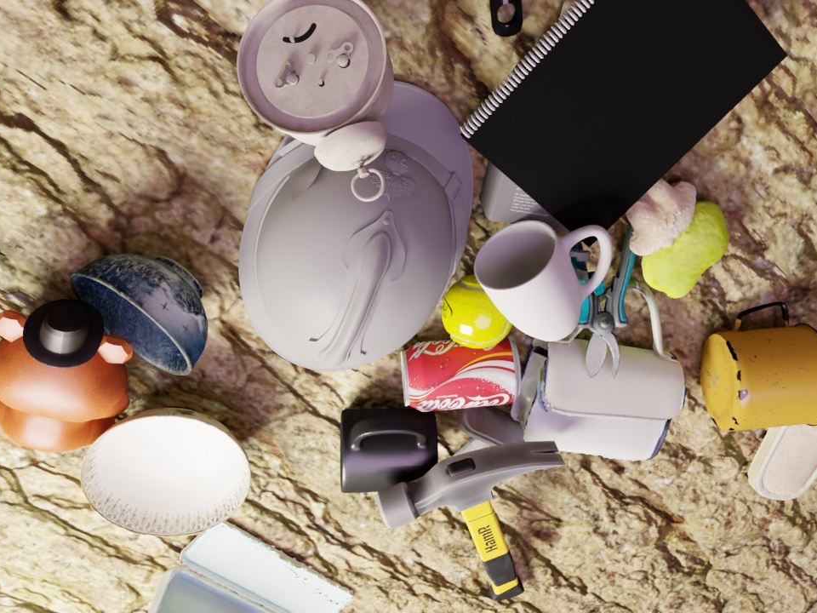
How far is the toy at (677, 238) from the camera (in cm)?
69.0
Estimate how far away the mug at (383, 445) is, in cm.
73.0
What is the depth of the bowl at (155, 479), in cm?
71.8
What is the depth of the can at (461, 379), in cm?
72.2
